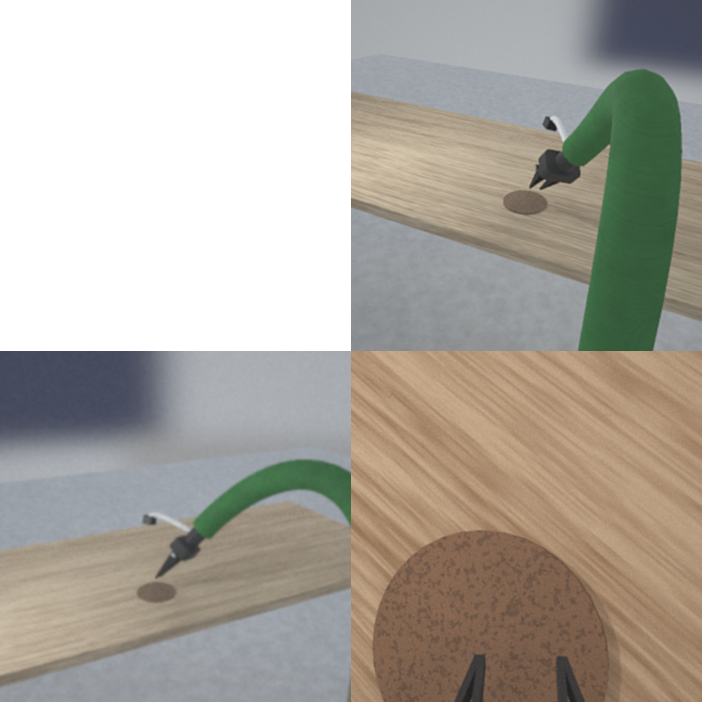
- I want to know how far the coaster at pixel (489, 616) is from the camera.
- ~6.5 inches
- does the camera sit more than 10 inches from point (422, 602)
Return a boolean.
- False
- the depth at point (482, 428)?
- ~6.8 inches
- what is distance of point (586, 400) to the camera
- ~6.4 inches
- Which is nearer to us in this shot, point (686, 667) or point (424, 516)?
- Point (686, 667)
